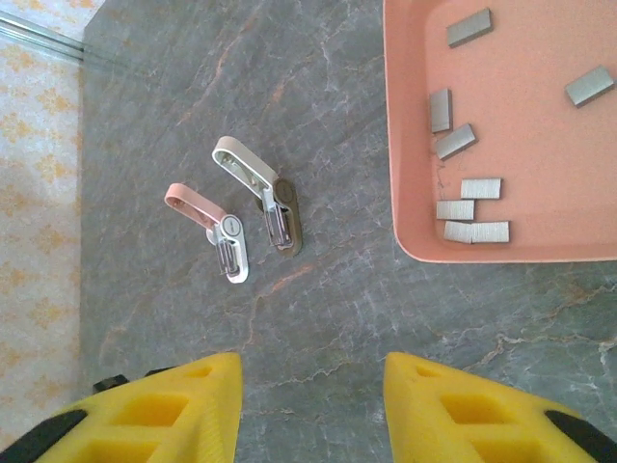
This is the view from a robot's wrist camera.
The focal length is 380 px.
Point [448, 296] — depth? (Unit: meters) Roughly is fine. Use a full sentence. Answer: Point [448, 296] sits 0.24m from the camera.
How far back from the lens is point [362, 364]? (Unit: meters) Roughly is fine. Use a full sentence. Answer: Along the camera's viewing axis, point [362, 364] is 0.28m out.
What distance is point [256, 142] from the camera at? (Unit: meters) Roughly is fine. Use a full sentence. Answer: Point [256, 142] is at a depth of 0.37m.
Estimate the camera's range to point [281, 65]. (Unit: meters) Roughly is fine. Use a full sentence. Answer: From the look of it, point [281, 65] is 0.36m from the camera.
